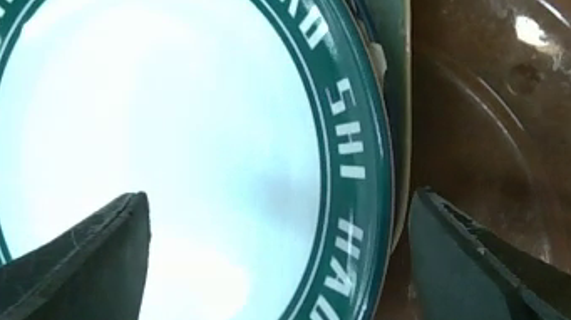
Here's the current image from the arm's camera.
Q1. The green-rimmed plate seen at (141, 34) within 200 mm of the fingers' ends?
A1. yes

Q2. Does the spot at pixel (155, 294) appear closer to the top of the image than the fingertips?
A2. no

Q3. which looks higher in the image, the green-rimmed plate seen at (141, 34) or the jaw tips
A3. the green-rimmed plate seen at (141, 34)

